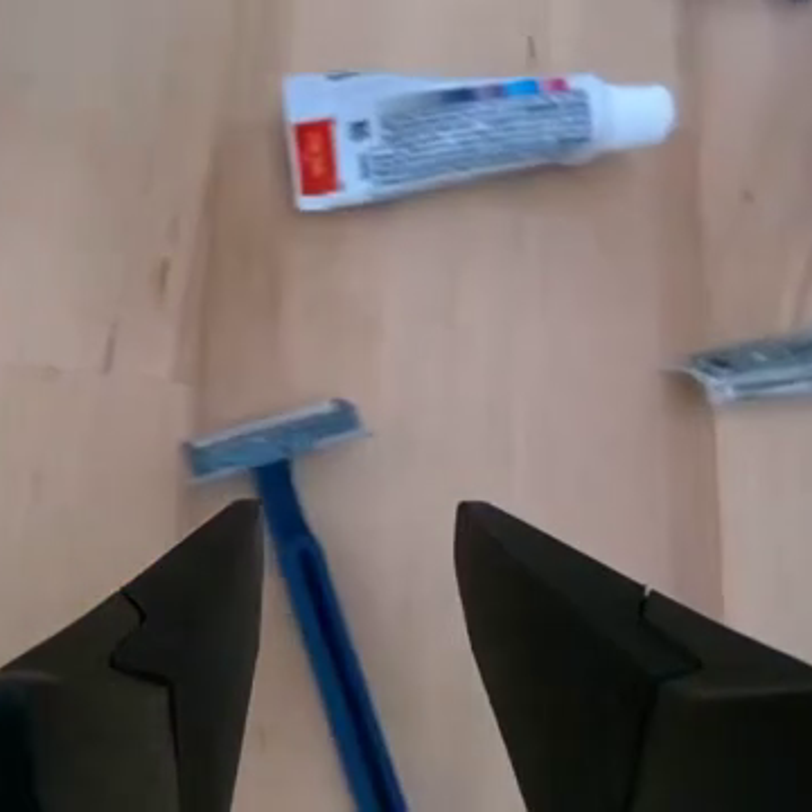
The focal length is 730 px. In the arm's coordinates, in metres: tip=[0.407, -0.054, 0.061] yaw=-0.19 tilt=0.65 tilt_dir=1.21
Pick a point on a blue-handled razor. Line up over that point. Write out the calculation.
Blue-handled razor: at (289, 510)
Spot straight below the gripper: (309, 572)
Gap right in the picture ≈ -0.005 m
Gap up in the picture ≈ 0.014 m
Picture right, in the arm's axes = (cos(yaw), sin(yaw)) = (cos(-0.19), sin(-0.19)) = (0.982, -0.189)
Picture up, in the arm's axes = (-sin(yaw), cos(yaw)) = (0.189, 0.982)
Move = gap right × picture right + gap up × picture up = -0.005 × (0.982, -0.189) + 0.014 × (0.189, 0.982) = (-0.002, 0.015) m
Goal = tip + move = (0.407, -0.054) + (-0.002, 0.015) = (0.405, -0.039) m
Distance to move = √((-0.002)² + 0.015²) = 0.015 m
Already lined up (within 0.02 m)? 0.015 < 0.02, so yes
